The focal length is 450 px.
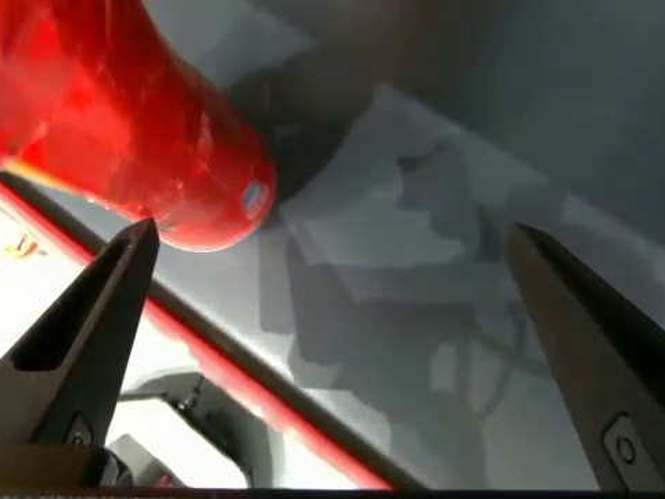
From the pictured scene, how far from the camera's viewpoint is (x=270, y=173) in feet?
0.723

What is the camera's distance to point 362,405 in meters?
0.213

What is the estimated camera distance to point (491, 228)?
22.8 cm

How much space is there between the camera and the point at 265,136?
237mm

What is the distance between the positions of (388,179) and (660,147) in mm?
130

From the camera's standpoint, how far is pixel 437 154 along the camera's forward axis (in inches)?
9.26

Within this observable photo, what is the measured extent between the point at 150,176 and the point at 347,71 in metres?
0.147

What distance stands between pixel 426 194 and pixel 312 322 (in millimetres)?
86

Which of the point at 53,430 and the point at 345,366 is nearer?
the point at 53,430

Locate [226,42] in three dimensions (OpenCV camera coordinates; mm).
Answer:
(-59, -115, 246)

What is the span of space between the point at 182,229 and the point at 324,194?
8.0 centimetres

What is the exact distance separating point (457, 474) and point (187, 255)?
164mm

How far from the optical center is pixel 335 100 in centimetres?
24.2

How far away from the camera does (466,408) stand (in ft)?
0.696

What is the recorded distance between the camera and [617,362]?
84mm

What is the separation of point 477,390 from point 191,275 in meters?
0.148

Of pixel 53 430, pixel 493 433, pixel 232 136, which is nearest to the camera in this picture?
pixel 53 430

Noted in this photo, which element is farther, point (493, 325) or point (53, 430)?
point (493, 325)

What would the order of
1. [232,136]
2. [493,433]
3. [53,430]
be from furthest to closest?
1. [493,433]
2. [232,136]
3. [53,430]

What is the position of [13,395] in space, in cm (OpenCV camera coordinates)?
(-5.1, 2.3, 6.8)

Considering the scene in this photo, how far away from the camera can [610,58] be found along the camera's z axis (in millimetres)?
229

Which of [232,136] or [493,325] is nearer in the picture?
[232,136]

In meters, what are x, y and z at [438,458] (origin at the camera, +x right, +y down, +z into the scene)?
(0.048, 0.095, 0.208)
